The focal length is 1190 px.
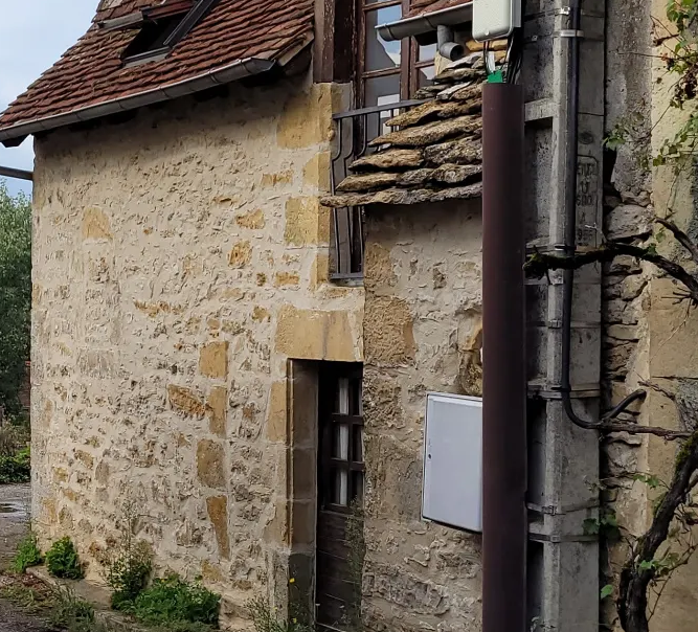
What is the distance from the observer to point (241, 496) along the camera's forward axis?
7.42m

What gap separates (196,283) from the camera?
7853 millimetres

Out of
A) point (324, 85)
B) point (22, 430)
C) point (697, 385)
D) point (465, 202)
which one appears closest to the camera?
point (697, 385)

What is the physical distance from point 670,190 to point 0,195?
825 inches

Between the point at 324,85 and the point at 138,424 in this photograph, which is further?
the point at 138,424

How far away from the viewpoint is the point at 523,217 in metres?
4.51

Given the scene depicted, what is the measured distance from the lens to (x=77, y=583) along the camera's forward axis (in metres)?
8.99

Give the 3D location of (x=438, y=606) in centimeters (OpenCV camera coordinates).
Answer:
(38, 122, 497)

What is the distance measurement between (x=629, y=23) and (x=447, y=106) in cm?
99

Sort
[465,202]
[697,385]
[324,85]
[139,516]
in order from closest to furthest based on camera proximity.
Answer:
[697,385]
[465,202]
[324,85]
[139,516]

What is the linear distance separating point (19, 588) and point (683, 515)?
21.2 ft

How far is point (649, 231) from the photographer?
172 inches

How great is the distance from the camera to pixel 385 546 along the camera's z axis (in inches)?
209

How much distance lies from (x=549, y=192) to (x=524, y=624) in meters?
1.63

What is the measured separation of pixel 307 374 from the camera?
23.3 ft

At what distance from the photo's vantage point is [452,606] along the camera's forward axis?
16.1 ft

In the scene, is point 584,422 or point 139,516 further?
point 139,516

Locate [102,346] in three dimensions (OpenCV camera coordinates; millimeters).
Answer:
(-1866, 233, 8941)

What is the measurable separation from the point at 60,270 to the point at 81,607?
281 cm

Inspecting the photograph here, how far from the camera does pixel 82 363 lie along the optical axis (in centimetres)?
925

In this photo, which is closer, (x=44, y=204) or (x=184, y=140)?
(x=184, y=140)

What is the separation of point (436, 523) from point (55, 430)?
5.52m

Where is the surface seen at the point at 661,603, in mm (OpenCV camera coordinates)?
(1112, 1021, 4240)
